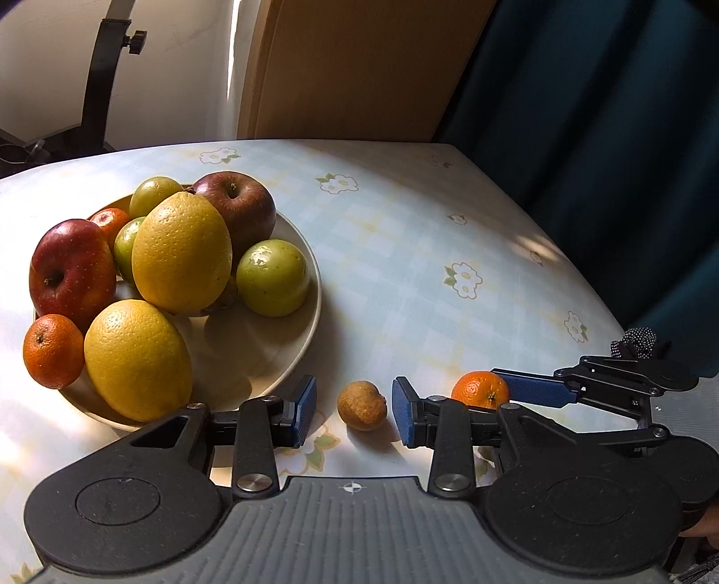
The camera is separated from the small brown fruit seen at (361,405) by 6.8 inches.
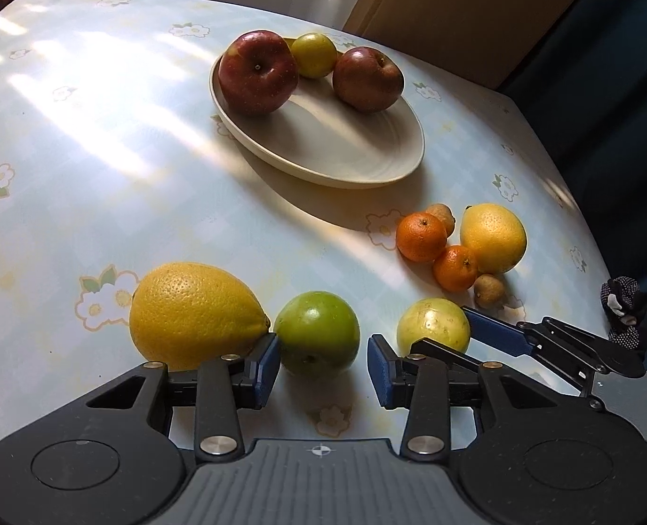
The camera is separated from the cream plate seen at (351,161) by 10.9 inches.
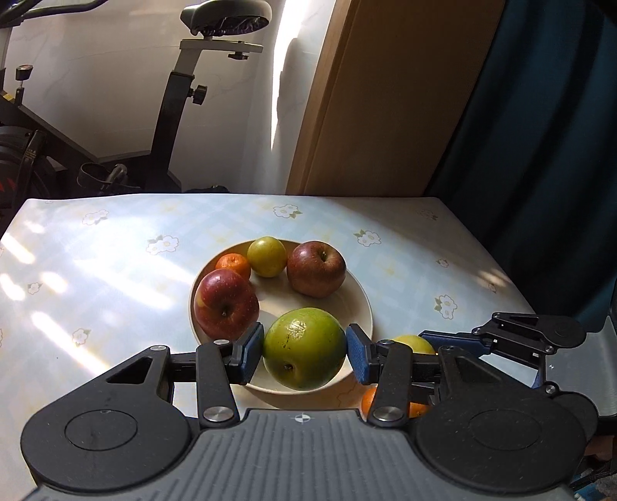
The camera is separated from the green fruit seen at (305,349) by 4.9 inches.
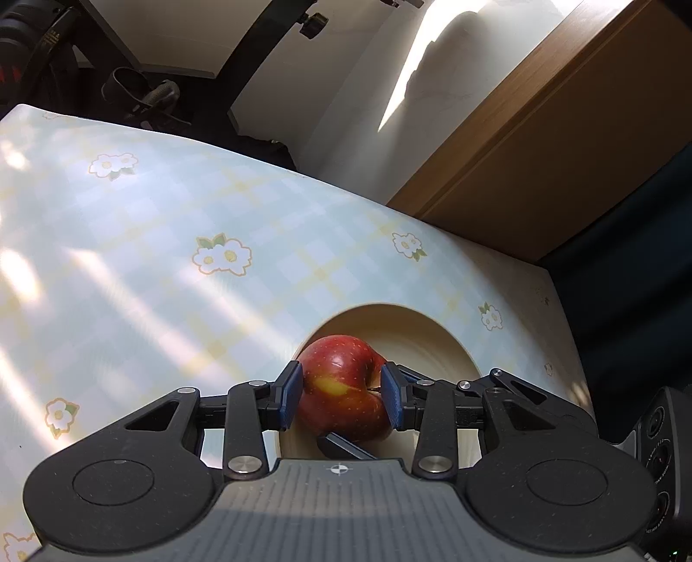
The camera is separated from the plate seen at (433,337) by 10.3 inches.
